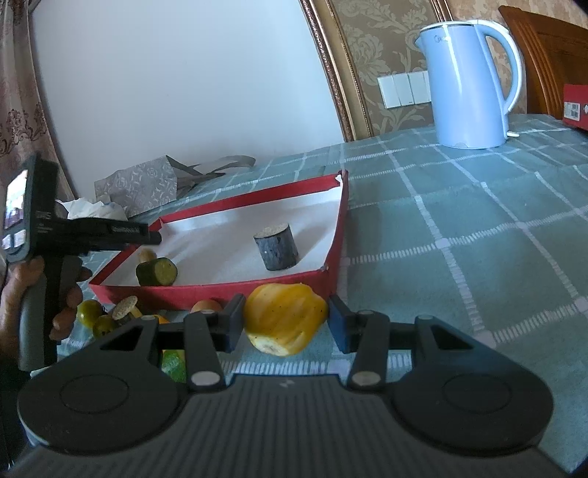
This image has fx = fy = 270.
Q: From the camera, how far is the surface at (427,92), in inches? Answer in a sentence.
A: From where the picture was taken, the surface at (427,92) is about 23.9 in away.
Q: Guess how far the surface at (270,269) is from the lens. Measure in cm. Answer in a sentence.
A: In this image, the depth of the surface at (270,269) is roughly 25.6 cm.
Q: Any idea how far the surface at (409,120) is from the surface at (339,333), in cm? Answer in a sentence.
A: The vector from the surface at (409,120) to the surface at (339,333) has a length of 73.1 cm.
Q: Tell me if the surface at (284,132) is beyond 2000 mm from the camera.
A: no
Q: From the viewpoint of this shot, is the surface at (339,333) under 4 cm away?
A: no
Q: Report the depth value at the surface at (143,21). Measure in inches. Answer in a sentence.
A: Looking through the camera, the surface at (143,21) is about 26.3 in away.
